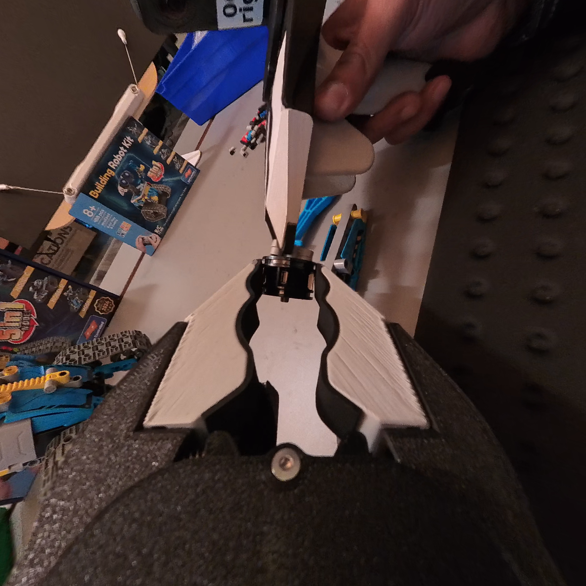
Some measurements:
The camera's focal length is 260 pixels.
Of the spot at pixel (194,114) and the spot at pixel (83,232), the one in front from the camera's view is the spot at pixel (194,114).
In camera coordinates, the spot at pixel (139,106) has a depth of 0.426 meters.
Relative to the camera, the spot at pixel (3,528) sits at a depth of 0.352 meters.
